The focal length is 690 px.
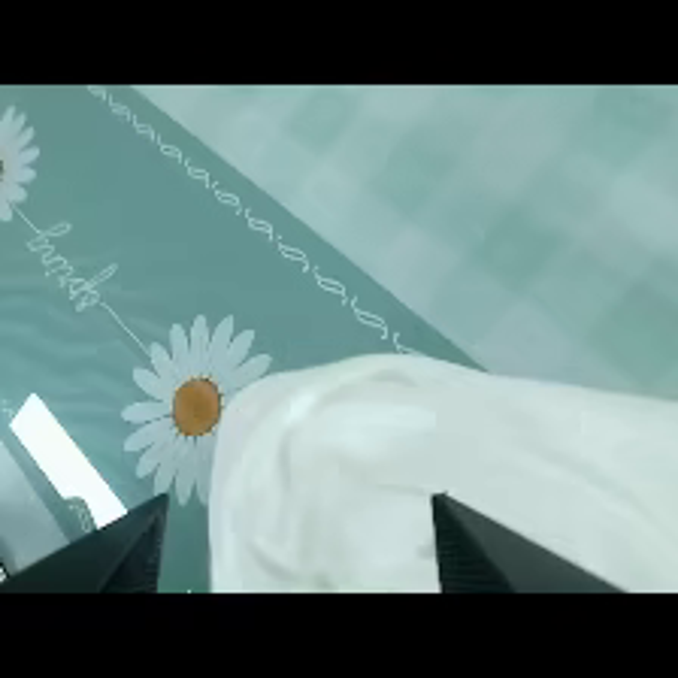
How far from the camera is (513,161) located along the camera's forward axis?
370 mm

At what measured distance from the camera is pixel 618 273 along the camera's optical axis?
0.335 meters

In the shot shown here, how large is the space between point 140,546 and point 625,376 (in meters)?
0.254

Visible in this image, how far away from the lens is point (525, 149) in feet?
1.207

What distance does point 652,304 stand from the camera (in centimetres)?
32.7

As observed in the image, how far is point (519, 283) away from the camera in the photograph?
358 millimetres

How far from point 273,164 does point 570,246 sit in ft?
0.619

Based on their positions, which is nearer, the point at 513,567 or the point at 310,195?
the point at 513,567

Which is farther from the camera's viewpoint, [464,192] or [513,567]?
[464,192]

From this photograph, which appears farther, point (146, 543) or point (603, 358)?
point (603, 358)

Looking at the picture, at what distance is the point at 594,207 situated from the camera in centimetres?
34.6

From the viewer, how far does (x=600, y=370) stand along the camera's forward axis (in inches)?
13.07

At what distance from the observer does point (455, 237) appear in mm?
379

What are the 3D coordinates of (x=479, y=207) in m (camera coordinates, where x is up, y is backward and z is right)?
(0.092, -0.375, 0.100)

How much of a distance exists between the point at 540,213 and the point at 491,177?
0.035 m

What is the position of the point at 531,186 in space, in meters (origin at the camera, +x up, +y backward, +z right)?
(0.100, -0.363, 0.124)

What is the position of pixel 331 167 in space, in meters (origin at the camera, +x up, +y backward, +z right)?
(0.128, -0.424, 0.023)

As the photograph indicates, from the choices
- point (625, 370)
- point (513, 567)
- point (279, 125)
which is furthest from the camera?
point (279, 125)

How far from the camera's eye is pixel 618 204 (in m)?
0.341

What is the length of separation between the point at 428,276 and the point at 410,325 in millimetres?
38

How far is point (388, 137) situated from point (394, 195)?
3.7cm

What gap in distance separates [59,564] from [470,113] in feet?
1.116

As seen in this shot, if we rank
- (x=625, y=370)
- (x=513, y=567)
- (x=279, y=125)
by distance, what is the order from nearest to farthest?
(x=513, y=567) → (x=625, y=370) → (x=279, y=125)
